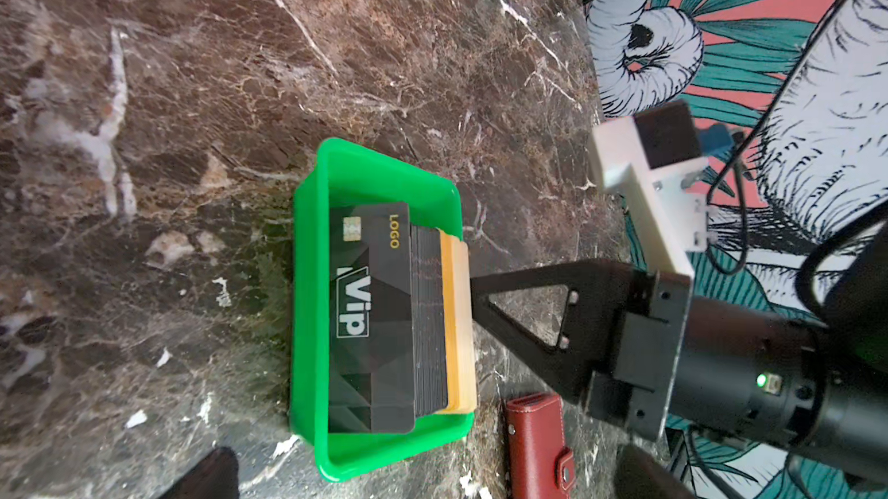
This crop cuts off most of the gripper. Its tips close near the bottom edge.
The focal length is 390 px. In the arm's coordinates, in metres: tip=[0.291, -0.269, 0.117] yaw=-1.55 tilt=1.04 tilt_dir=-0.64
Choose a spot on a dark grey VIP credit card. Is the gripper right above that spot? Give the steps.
Dark grey VIP credit card: at (370, 230)
Spot straight below the gripper: (239, 428)
Gap right in the image: about 0.031 m
Gap up in the image: about 0.079 m
Image right, in the arm's axes = (cos(yaw), sin(yaw)) = (cos(-1.55), sin(-1.55)) = (0.021, -1.000)
Image up, in the arm's axes = (-sin(yaw), cos(yaw)) = (1.000, 0.021)
Move = gap right * image right + gap up * image up = 0.031 * (0.021, -1.000) + 0.079 * (1.000, 0.021) = (0.080, -0.029) m
Target = tip + move = (0.291, -0.269) + (0.080, -0.029) = (0.371, -0.298) m
Distance to move = sqrt(0.080^2 + (-0.029)^2) = 0.085 m
Lined up (within 0.02 m)? 0.085 >= 0.02, so no
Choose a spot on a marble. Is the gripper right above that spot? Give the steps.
Marble: at (125, 65)
Spot straight below the gripper: (239, 428)
Gap right in the image: about -0.062 m
Gap up in the image: about 0.131 m
Image right, in the arm's axes = (cos(yaw), sin(yaw)) = (cos(-1.55), sin(-1.55)) = (0.021, -1.000)
Image up, in the arm's axes = (-sin(yaw), cos(yaw)) = (1.000, 0.021)
Move = gap right * image right + gap up * image up = -0.062 * (0.021, -1.000) + 0.131 * (1.000, 0.021) = (0.130, 0.065) m
Target = tip + move = (0.291, -0.269) + (0.130, 0.065) = (0.421, -0.204) m
Distance to move = sqrt(0.130^2 + 0.065^2) = 0.145 m
Lined up (within 0.02 m)? 0.145 >= 0.02, so no
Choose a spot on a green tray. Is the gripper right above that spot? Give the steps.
Green tray: at (355, 175)
Spot straight below the gripper: (239, 428)
Gap right in the image: about 0.024 m
Gap up in the image: about 0.105 m
Image right, in the arm's axes = (cos(yaw), sin(yaw)) = (cos(-1.55), sin(-1.55)) = (0.021, -1.000)
Image up, in the arm's axes = (-sin(yaw), cos(yaw)) = (1.000, 0.021)
Move = gap right * image right + gap up * image up = 0.024 * (0.021, -1.000) + 0.105 * (1.000, 0.021) = (0.106, -0.022) m
Target = tip + move = (0.291, -0.269) + (0.106, -0.022) = (0.397, -0.291) m
Distance to move = sqrt(0.106^2 + (-0.022)^2) = 0.108 m
Lined up (within 0.02 m)? 0.108 >= 0.02, so no
